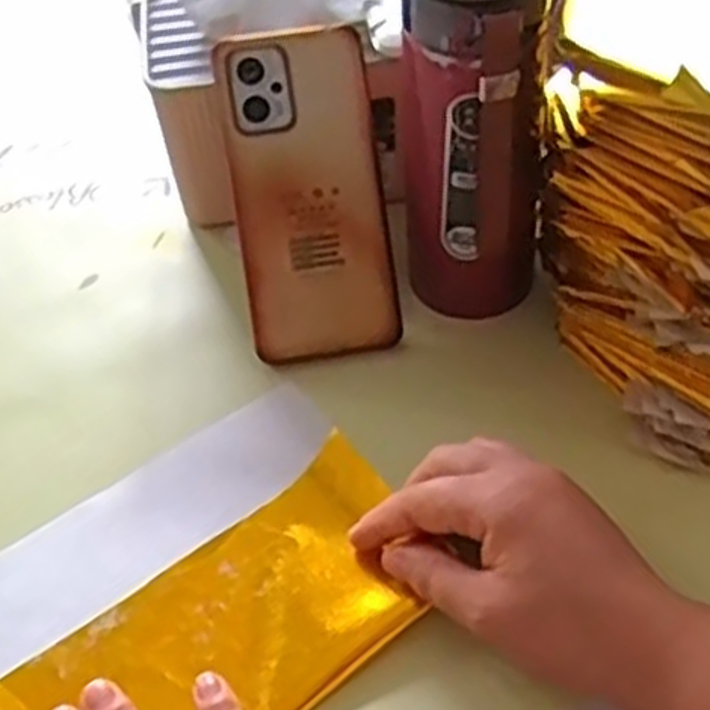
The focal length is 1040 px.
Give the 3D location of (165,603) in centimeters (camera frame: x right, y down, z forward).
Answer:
(-8.2, 10.7, 45.4)

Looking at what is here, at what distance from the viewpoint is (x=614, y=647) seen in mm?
373

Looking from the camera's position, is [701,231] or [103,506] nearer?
[701,231]

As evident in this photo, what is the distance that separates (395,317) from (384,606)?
0.159 m

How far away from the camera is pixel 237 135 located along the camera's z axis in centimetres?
52.4

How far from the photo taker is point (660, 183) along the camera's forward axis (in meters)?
0.416

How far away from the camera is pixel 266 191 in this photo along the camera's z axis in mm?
527

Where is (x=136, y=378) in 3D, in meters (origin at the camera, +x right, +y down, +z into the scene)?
(-0.111, 0.012, 0.536)

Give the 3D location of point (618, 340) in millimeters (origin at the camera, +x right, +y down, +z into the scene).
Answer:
(125, -7, 486)

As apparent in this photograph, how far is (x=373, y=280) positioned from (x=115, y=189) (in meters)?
0.199

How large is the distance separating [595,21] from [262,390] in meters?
0.251

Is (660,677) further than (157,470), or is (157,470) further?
(157,470)

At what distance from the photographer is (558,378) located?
0.513m

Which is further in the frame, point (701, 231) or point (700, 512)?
point (700, 512)

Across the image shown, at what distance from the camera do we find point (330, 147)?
0.525m

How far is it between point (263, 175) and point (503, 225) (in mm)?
126

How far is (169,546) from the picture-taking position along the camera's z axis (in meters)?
0.478

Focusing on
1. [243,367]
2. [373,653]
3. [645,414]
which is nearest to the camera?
[373,653]

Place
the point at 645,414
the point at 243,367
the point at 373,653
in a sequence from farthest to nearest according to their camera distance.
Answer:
1. the point at 243,367
2. the point at 645,414
3. the point at 373,653

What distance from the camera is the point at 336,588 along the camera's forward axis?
447mm

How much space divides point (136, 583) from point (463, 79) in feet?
0.858

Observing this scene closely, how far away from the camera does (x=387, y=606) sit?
0.436 m

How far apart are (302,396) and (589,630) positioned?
204 millimetres
